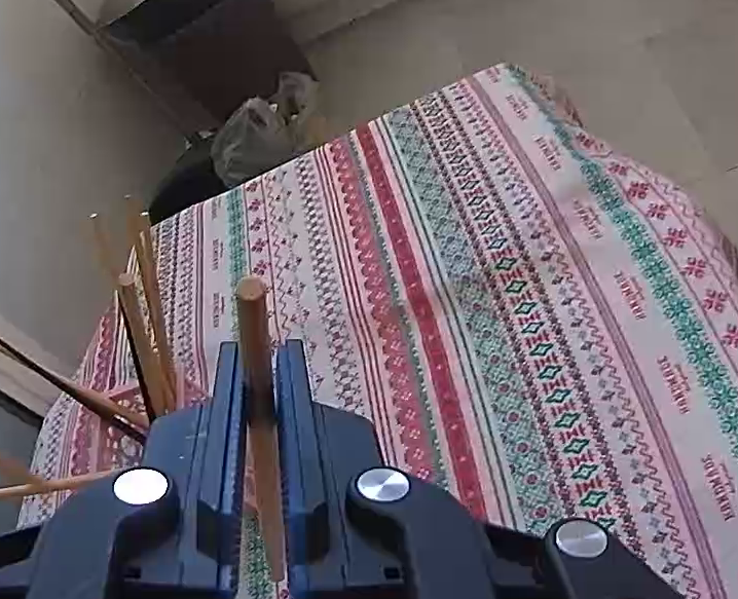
The range from the camera to pixel (82, 514) is 3 inches.
The range from the camera to the desk near (531, 310) is 17 inches.
The range from the camera to pixel (118, 359) is 23 inches.
The range from the camera to pixel (323, 279) is 20 inches.
The range from the camera to pixel (357, 294) is 19 inches.
The range from the camera to pixel (579, 155) is 19 inches.
From the lens, pixel (713, 34) is about 32 inches away.
